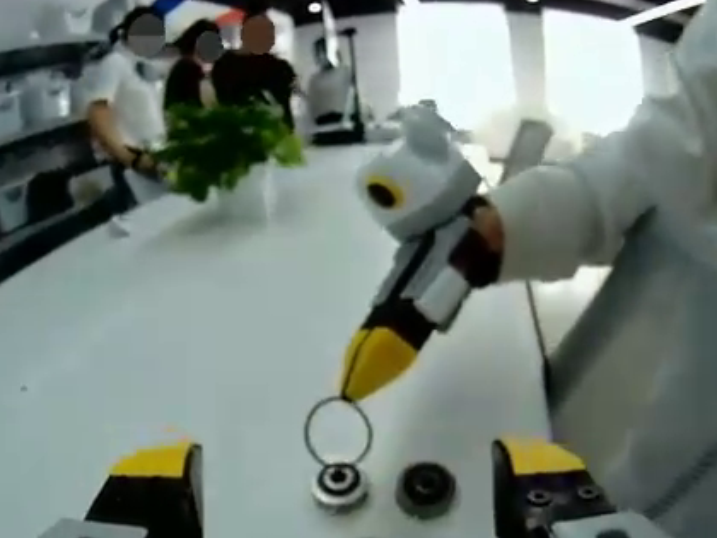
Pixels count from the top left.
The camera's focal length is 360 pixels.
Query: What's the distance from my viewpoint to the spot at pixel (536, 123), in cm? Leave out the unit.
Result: 101.3
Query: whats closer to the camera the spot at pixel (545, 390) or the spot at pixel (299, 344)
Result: spot at pixel (545, 390)
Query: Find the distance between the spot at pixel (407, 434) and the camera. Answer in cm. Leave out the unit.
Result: 27.7
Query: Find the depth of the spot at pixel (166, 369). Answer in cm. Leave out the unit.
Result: 35.7
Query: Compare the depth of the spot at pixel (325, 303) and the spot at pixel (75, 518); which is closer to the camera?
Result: spot at pixel (75, 518)
